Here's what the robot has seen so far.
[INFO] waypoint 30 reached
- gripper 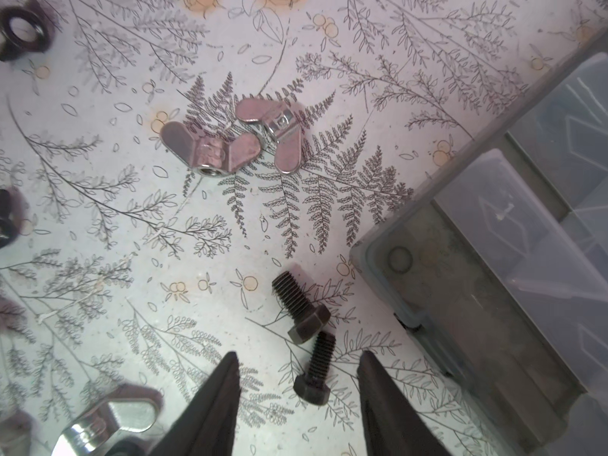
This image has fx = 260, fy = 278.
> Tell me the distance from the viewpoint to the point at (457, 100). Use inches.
6.6 inches
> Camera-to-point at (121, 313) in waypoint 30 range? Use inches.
5.8 inches
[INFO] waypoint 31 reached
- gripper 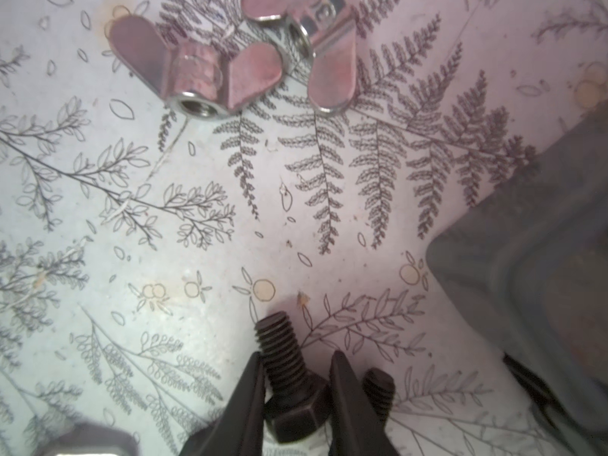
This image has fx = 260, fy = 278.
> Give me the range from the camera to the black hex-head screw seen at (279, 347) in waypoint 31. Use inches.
3.4 inches
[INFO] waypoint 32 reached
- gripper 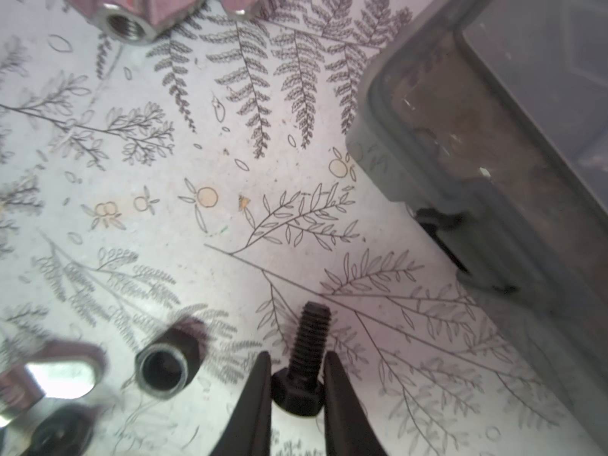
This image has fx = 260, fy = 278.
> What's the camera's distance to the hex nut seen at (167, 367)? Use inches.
4.1 inches
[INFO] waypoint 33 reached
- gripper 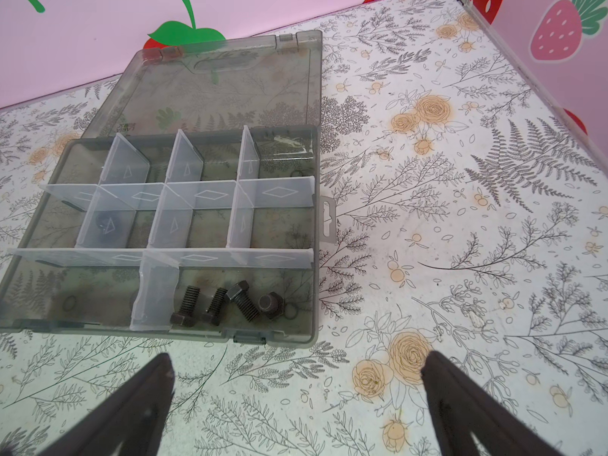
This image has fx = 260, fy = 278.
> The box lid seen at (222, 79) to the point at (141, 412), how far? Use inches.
15.9 inches
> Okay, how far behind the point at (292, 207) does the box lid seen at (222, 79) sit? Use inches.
3.6 inches
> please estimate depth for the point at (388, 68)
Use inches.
13.8 inches
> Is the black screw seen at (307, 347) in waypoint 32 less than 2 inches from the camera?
no
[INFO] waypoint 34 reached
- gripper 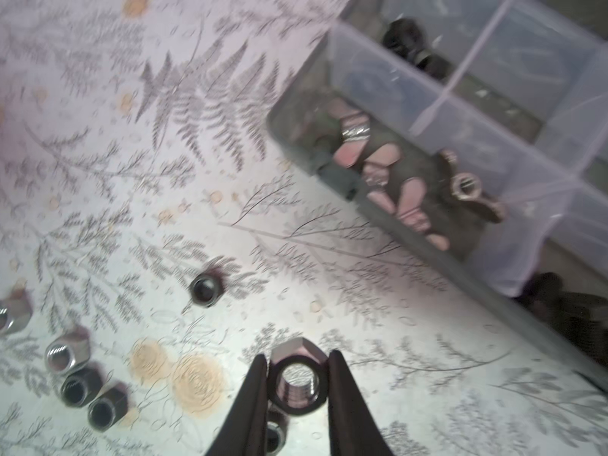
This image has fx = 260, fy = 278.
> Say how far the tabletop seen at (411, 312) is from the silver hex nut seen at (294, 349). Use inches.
4.7 inches
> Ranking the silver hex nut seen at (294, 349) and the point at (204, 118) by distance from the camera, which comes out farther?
the point at (204, 118)
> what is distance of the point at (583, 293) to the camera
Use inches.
6.6 inches
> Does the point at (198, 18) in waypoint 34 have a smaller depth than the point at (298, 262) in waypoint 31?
no
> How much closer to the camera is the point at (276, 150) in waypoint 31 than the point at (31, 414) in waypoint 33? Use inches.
5.6 inches
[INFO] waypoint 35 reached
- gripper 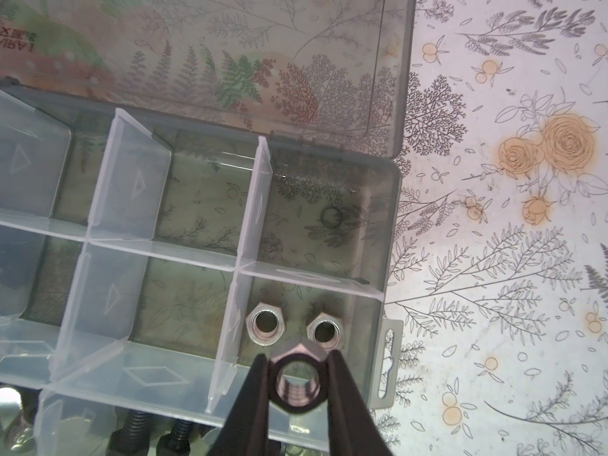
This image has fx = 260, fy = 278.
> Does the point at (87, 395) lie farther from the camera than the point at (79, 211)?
no
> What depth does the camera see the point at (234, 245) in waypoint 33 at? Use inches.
9.0 inches
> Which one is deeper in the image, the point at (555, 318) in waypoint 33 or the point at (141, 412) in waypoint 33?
the point at (555, 318) in waypoint 33
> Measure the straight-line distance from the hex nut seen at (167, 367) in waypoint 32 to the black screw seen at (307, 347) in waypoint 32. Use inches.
2.4 inches
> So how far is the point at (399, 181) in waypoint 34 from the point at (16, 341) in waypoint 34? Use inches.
12.5 inches
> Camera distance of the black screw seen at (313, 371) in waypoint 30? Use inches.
5.5 inches
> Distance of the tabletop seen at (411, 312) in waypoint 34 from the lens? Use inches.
7.2 inches
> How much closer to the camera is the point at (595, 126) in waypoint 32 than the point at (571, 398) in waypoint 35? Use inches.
2.9 inches
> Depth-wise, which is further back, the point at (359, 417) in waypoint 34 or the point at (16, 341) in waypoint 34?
the point at (16, 341) in waypoint 34
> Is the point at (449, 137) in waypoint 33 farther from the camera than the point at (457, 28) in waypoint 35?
yes
